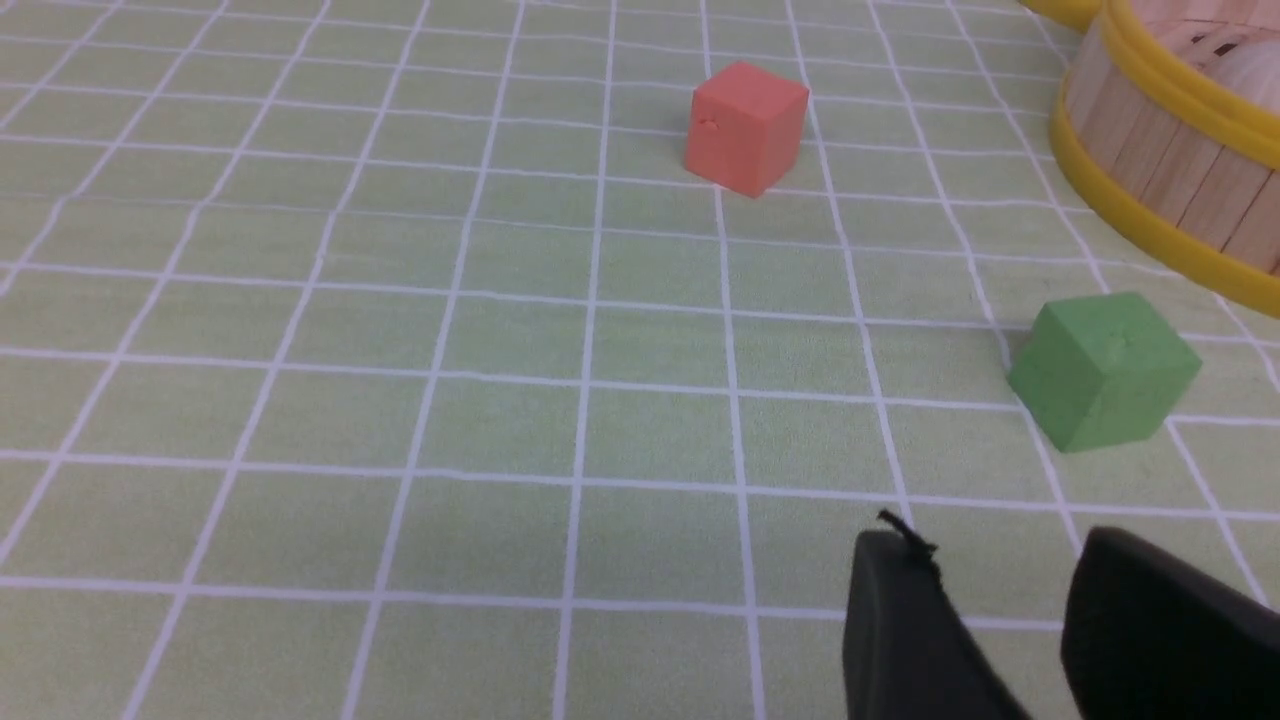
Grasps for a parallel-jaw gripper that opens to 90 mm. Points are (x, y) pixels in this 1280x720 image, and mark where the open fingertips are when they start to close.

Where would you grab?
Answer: [[1019, 316], [1178, 477]]

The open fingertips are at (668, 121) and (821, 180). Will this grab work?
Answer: Yes

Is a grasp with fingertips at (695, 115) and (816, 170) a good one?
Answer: Yes

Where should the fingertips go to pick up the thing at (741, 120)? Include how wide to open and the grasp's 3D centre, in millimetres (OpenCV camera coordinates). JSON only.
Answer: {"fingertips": [[684, 126], [800, 177]], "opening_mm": 58, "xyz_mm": [40, -92, 378]}

